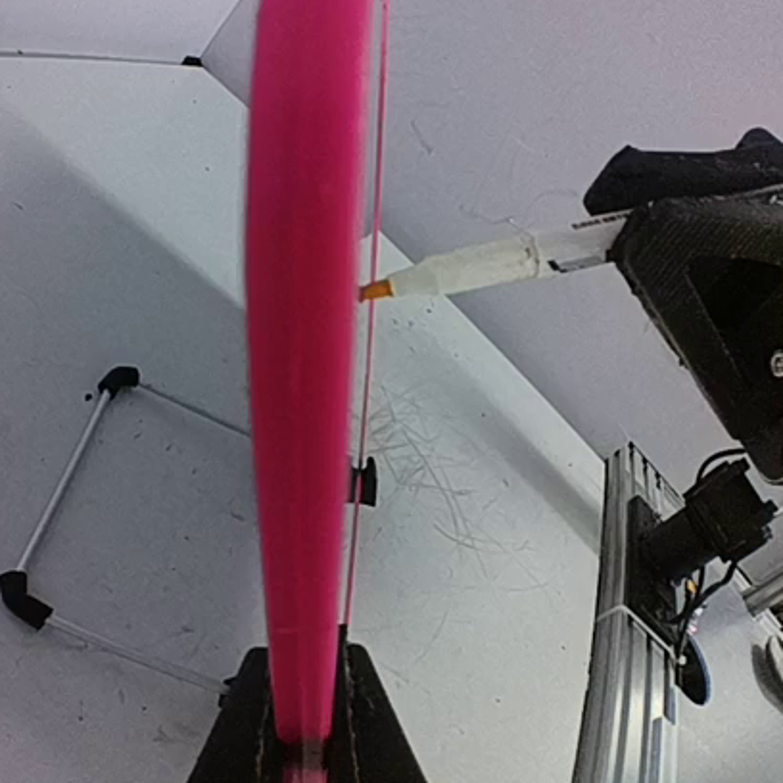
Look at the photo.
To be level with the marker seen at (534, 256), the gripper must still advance 5.5 cm.
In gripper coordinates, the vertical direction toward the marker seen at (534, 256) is up.
